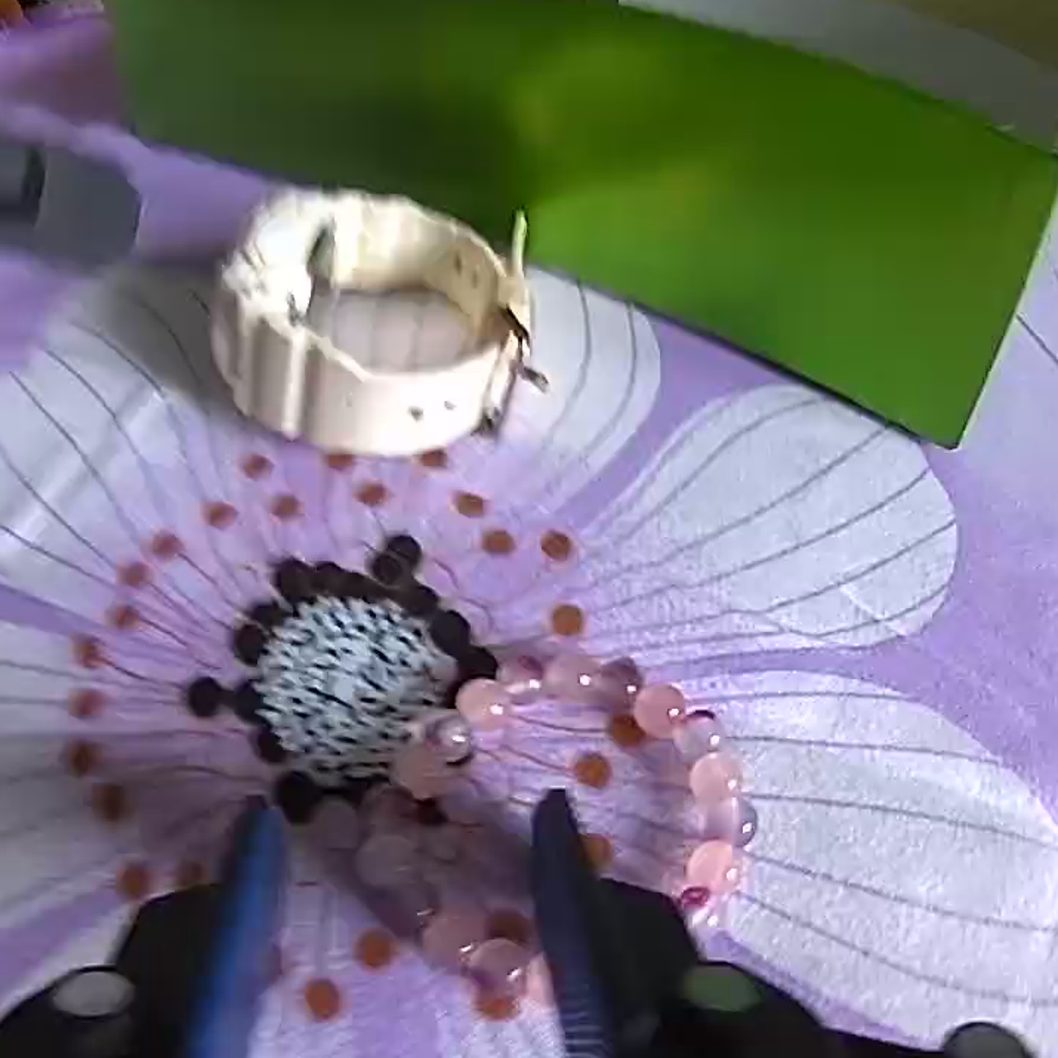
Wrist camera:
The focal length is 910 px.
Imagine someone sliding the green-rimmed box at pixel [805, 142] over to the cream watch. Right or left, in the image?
left
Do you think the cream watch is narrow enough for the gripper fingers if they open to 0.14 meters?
Yep.
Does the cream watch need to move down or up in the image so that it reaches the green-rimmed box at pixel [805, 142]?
up
